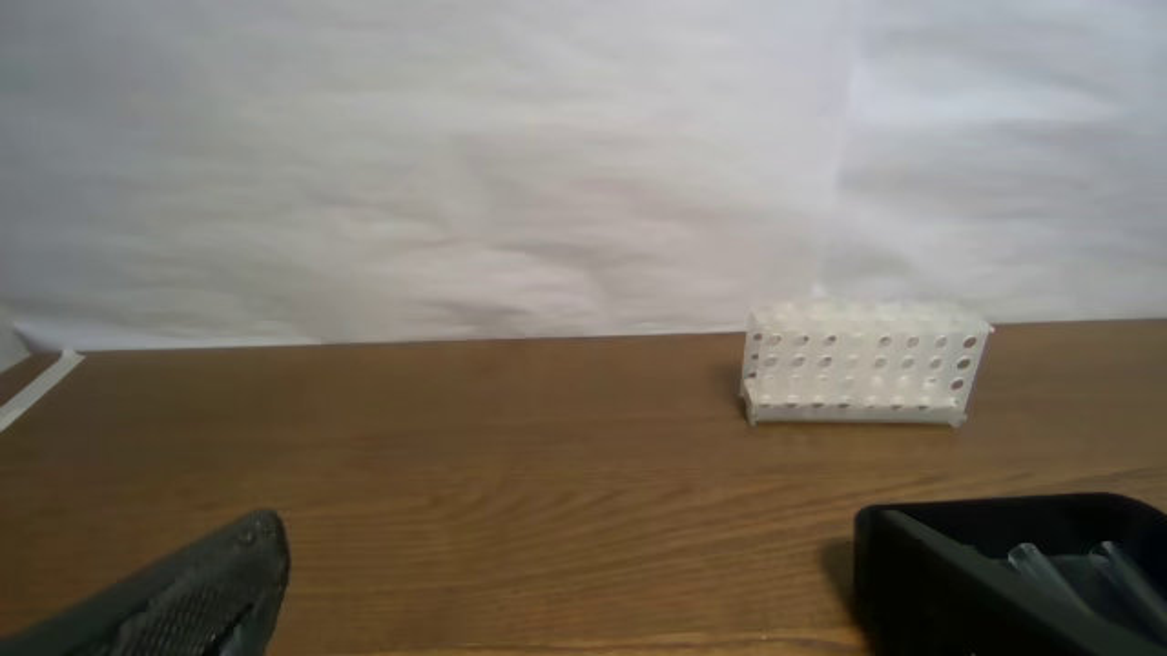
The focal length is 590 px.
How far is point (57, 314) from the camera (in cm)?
64.3
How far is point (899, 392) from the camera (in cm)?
49.1
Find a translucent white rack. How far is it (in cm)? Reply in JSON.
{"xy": [848, 361], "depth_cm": 48.0}
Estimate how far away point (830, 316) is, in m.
0.485
